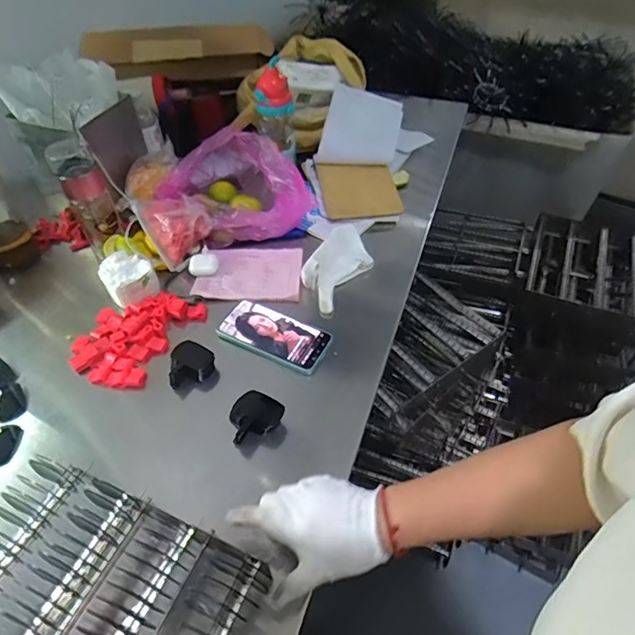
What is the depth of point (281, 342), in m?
0.707
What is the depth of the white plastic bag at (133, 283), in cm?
77.7
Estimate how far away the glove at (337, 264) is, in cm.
81.1
